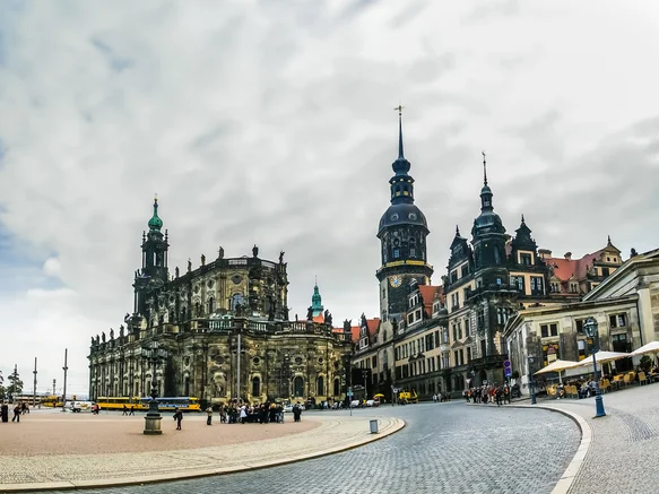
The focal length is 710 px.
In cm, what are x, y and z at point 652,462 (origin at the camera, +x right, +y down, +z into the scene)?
(601, 401, 1315)

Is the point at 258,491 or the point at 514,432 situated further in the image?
the point at 514,432

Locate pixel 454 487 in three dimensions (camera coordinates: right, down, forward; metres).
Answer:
(2.42, 4.65, 13.65)

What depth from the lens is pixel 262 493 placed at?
47.9 ft

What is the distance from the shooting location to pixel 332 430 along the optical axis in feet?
116

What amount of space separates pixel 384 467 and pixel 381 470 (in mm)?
697

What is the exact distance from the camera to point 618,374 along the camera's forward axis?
3961cm

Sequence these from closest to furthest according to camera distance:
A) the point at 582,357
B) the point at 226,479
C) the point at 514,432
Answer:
the point at 226,479
the point at 514,432
the point at 582,357

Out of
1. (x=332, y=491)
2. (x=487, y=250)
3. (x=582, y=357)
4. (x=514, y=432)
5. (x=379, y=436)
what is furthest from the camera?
(x=487, y=250)

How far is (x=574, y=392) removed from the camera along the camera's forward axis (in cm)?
4143

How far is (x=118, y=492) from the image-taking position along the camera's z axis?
592 inches

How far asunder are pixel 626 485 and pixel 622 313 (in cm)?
4007

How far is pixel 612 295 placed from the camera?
5429cm

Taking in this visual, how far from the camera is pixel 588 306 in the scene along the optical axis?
50516 millimetres

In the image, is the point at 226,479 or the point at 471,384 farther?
the point at 471,384

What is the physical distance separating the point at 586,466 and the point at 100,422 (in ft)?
143

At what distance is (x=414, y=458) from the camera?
1947 cm

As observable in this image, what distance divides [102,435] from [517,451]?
2161 cm

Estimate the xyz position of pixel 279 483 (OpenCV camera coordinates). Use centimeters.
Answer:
(-113, 538, 1611)

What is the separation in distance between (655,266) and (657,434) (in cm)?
3147

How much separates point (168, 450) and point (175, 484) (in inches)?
354

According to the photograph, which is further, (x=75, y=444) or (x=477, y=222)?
(x=477, y=222)

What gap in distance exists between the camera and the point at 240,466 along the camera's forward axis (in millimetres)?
19471
